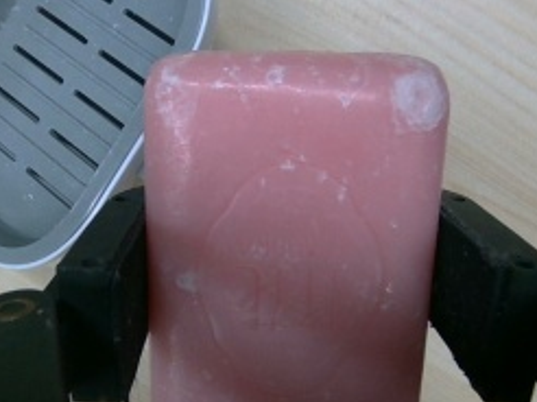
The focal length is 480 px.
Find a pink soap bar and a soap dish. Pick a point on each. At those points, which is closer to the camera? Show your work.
Pink soap bar: at (297, 138), depth ≈ 7.3 cm
Soap dish: at (25, 38), depth ≈ 17.1 cm
Comparison: 7.3 < 17.1
Answer: pink soap bar
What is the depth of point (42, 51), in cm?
17.0
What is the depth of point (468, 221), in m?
0.080
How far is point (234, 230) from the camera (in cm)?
7.5
